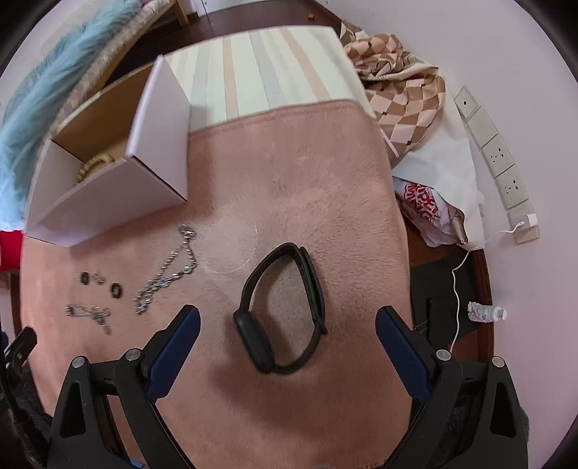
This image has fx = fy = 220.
Tell me how far it is between the pink mat at <296, 180> and the point at <234, 78>. Report lengths in m. Number only. 0.154
Please report the distance between the lens and the pink mat at <296, 180>. Report lengths in m. Number only. 0.157
Looking at this photo, is the point at <227, 60> or the checked cloth at <397, 83> farther from where the picture was taken? checked cloth at <397, 83>
From the point at <111, 219>, how far is the checked cloth at <397, 83> (m)? Number only. 0.699
Verify: the point at <234, 78> has smaller depth from the camera than the point at <180, 191>. Yes or no? No.
Kindly provide the distance between the point at <170, 90> and the point at <266, 97>. Report lengths in m. Number only. 0.091
Estimate how far from the lens the point at <366, 241> is. Report lengths in m. Number only. 0.145
Let me know the depth of the point at <266, 97>. Report lengths in m. Number only. 0.178
